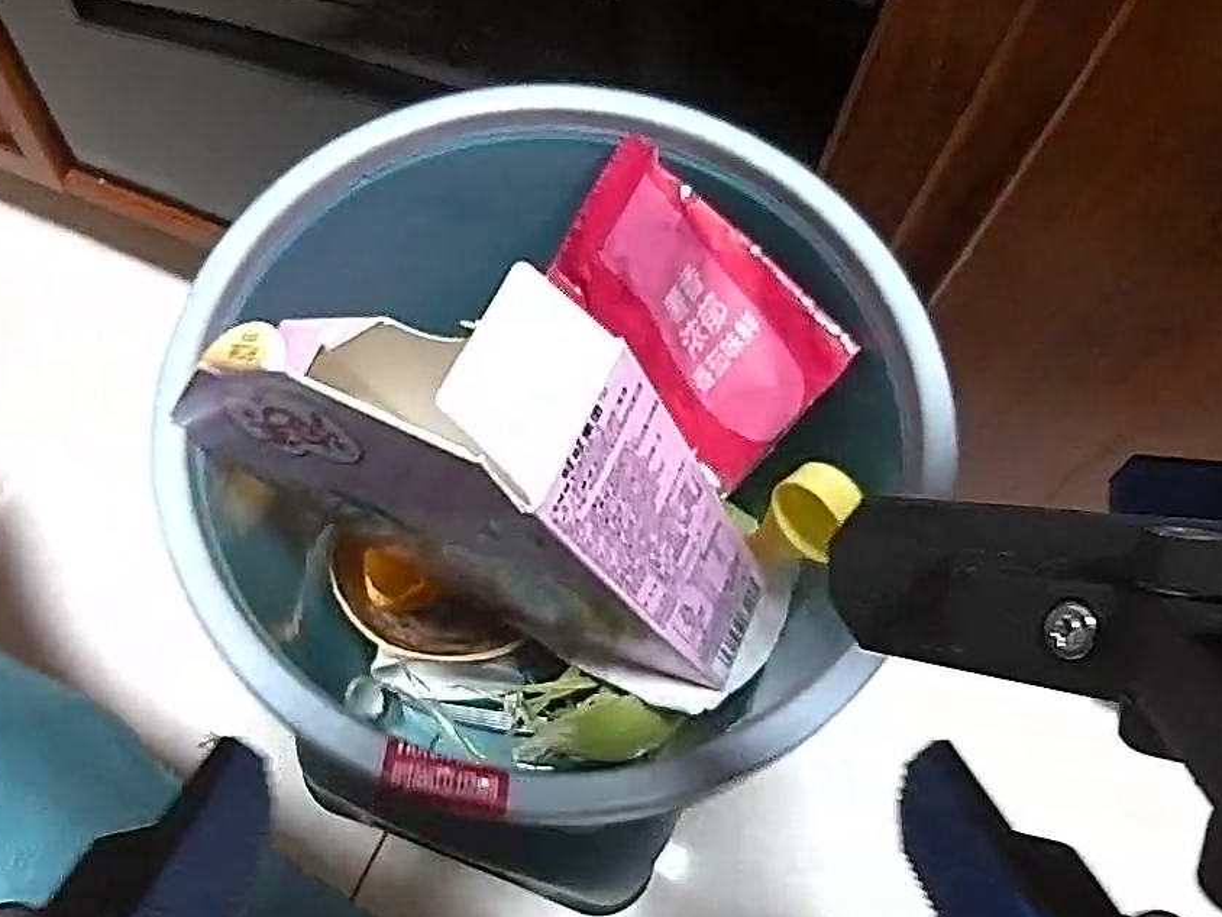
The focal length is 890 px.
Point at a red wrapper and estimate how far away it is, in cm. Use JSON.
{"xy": [713, 319], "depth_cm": 30.6}
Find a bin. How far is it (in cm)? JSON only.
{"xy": [406, 220], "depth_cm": 30.0}
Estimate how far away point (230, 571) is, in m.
0.23
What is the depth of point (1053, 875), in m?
0.08
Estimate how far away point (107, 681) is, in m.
0.62
